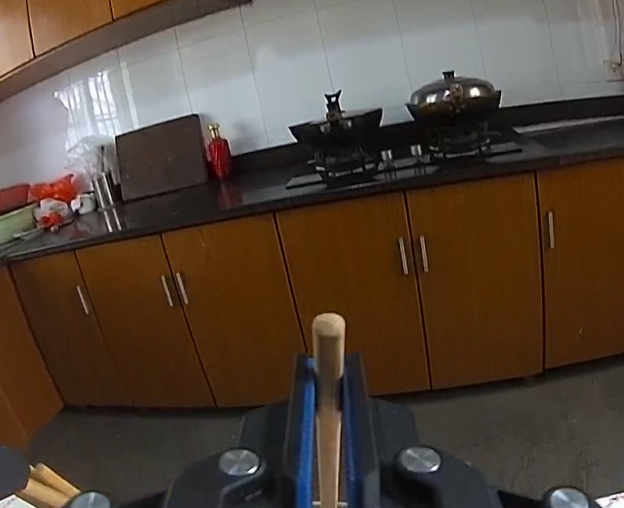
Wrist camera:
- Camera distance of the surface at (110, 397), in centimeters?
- Close to 177 centimeters.
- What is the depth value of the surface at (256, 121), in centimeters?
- About 188 centimeters.
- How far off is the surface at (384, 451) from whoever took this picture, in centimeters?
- Looks like 8 centimeters.
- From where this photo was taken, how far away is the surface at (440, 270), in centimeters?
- 136 centimeters, roughly.
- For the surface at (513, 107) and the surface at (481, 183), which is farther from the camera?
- The more distant is the surface at (513, 107).
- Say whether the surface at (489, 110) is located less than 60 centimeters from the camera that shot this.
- No
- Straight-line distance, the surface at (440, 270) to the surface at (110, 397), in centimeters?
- My estimate is 136 centimeters.
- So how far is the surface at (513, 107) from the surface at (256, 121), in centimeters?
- About 102 centimeters.
